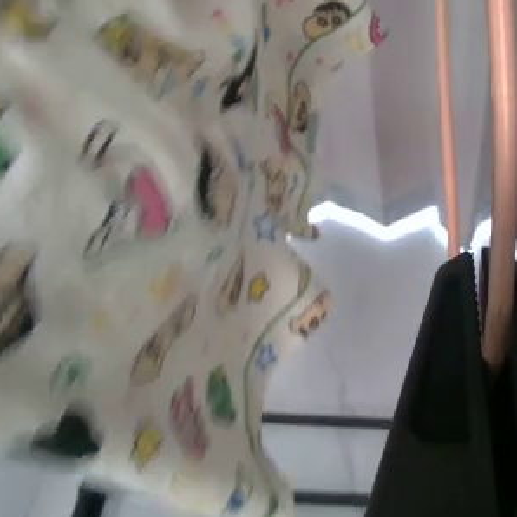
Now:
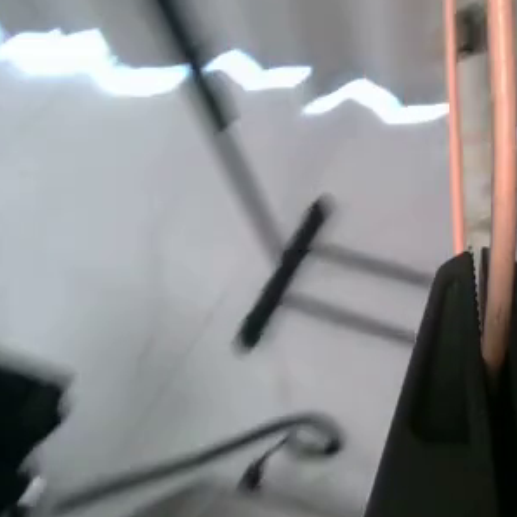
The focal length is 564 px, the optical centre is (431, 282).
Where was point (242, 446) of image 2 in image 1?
out of view
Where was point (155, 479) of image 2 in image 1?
out of view
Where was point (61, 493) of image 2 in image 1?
out of view
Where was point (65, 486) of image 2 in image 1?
out of view
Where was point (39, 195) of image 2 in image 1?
out of view
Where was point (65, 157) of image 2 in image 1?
out of view
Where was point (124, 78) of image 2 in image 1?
out of view
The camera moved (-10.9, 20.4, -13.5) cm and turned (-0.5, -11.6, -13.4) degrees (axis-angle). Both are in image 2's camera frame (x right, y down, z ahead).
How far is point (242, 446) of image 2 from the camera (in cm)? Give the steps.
Same point in image 1: out of view, so can't triangulate
Depth by eye ~ 110.9 cm
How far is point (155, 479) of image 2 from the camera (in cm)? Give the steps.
Same point in image 1: out of view, so can't triangulate
Depth by eye ~ 107.8 cm
